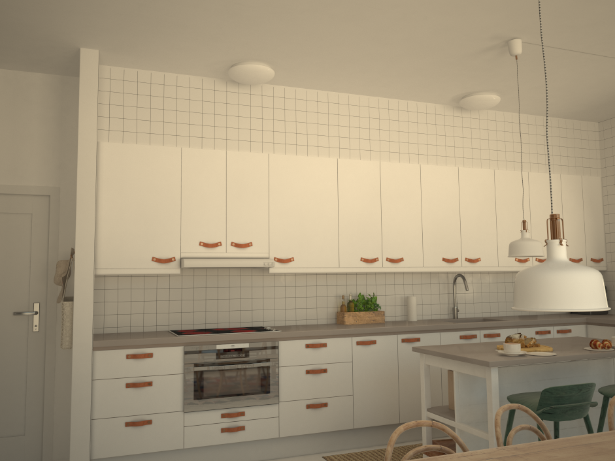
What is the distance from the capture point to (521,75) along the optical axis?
454cm

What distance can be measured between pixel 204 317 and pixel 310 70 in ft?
6.96

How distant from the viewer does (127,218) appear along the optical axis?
13.8ft

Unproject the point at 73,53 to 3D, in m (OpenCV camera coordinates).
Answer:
(-1.62, -1.23, 4.05)

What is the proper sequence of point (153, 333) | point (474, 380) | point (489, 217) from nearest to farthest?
point (474, 380) → point (153, 333) → point (489, 217)

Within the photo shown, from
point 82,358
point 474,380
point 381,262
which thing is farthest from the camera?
point 381,262

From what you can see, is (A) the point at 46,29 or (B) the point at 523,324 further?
(B) the point at 523,324

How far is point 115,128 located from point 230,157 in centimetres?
87

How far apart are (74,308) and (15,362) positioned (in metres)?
0.86

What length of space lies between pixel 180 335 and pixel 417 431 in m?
2.09

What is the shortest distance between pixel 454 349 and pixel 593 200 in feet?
10.3

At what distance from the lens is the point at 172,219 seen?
4334 millimetres

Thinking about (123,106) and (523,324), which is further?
(523,324)

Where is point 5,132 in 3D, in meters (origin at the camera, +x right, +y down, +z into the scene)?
(-2.22, -0.72, 4.30)

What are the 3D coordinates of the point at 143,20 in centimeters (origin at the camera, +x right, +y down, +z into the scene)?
(-100, -128, 354)

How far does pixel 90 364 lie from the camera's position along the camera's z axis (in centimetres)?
380

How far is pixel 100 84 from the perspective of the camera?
4.24 meters

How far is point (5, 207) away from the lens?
4281 millimetres

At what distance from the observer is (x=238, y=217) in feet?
14.8

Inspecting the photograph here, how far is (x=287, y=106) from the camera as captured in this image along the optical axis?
4744 millimetres

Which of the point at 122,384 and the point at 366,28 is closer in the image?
the point at 366,28

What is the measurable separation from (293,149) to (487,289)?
2.44 metres

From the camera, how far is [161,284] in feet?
15.1
